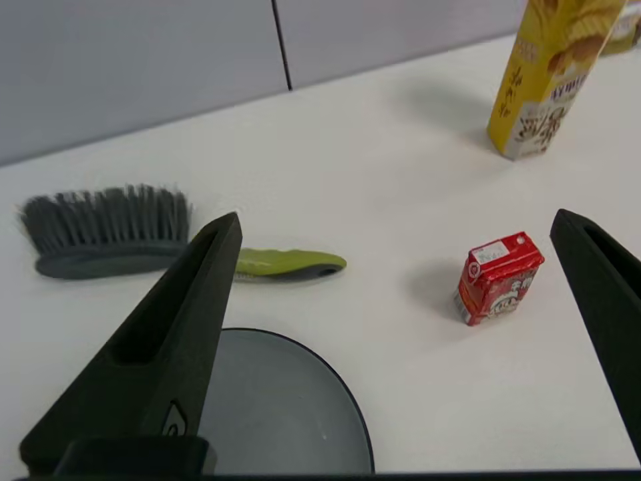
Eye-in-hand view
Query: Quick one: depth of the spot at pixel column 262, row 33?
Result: 476 mm.
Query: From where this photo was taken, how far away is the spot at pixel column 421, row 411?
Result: 336 mm.
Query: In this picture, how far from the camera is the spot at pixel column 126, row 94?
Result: 492 mm.
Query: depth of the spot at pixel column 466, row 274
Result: 333 mm.
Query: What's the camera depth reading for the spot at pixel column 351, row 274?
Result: 405 mm.
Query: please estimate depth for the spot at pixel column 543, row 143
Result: 437 mm.
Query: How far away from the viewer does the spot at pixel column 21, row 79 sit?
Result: 455 mm.
